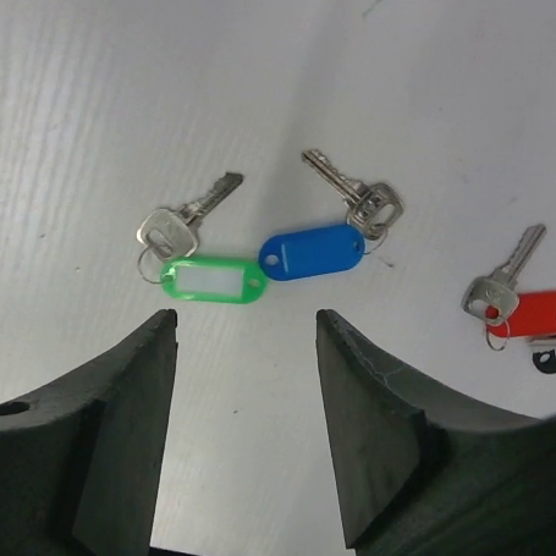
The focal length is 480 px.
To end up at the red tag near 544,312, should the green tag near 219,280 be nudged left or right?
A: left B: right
B
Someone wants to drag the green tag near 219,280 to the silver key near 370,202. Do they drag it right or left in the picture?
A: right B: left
A
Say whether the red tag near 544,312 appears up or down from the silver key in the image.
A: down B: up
A
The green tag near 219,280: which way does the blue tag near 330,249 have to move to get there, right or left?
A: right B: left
B
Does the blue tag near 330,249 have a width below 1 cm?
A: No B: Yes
A
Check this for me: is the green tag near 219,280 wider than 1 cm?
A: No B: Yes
B
